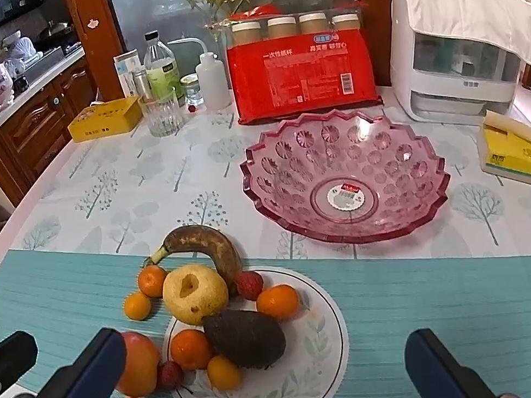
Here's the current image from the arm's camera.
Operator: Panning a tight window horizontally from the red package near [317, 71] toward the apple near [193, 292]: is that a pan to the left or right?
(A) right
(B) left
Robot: B
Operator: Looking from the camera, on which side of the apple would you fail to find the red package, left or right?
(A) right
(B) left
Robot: B
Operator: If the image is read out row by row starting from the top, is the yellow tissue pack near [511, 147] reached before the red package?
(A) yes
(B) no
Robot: B
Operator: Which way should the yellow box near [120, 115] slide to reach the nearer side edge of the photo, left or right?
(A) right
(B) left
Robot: B
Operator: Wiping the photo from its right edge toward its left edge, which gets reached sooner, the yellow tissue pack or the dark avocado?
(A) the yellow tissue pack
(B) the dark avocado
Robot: A
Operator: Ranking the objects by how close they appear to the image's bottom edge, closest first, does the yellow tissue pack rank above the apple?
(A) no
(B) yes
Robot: A
